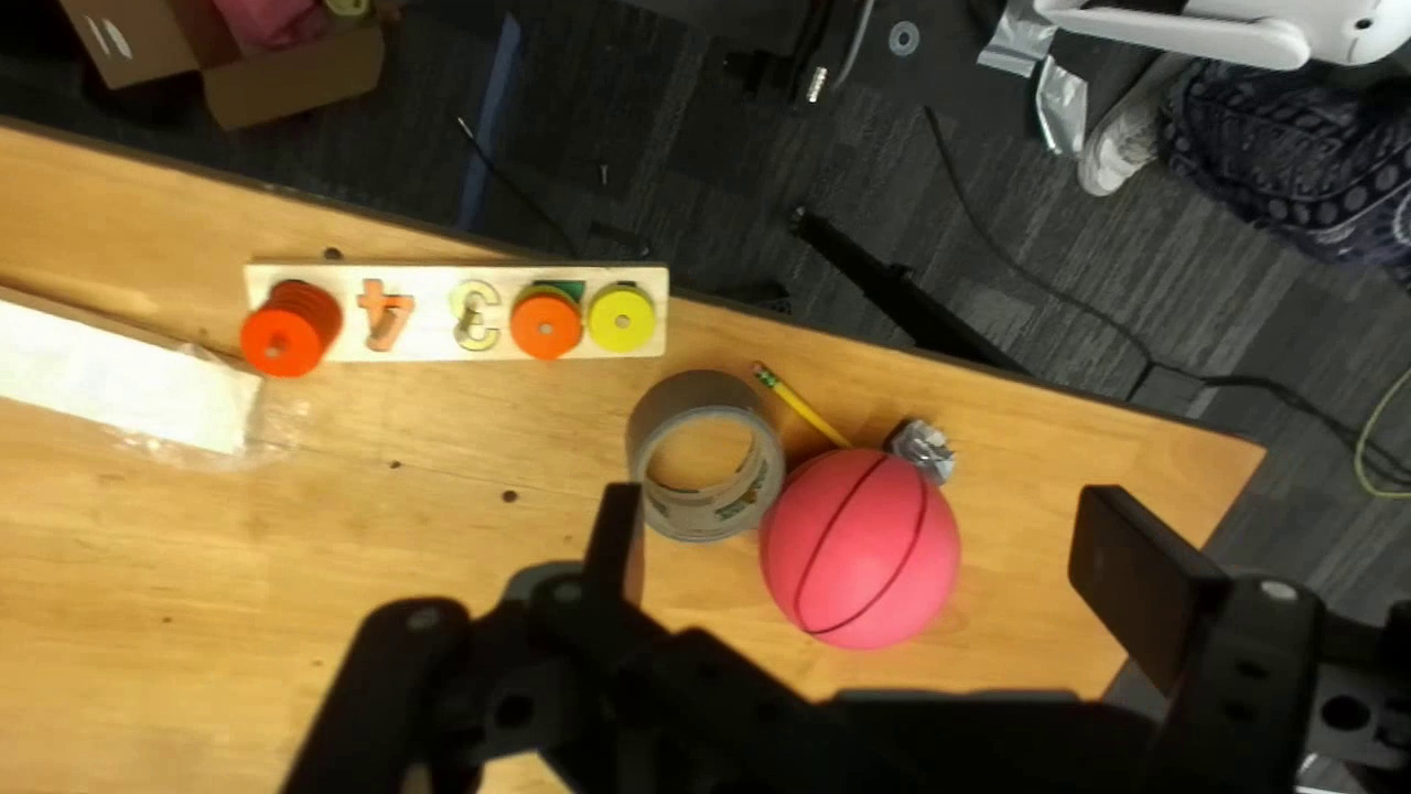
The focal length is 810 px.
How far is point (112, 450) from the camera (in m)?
0.451
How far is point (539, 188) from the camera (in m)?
1.332
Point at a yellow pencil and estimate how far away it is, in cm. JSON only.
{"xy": [762, 371], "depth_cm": 49.1}
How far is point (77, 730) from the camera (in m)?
0.529
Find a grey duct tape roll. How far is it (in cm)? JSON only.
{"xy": [698, 516], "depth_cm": 49.9}
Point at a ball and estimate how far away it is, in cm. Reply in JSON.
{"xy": [860, 536], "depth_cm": 44.5}
